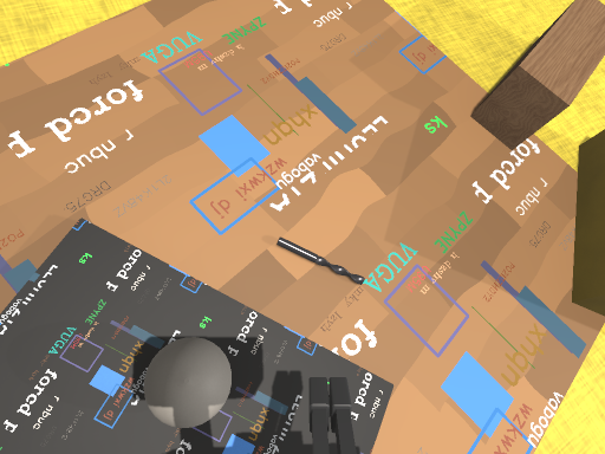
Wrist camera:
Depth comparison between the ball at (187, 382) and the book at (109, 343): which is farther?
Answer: book
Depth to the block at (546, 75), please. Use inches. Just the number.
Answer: 11.8
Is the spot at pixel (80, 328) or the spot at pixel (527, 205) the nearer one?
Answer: spot at pixel (80, 328)
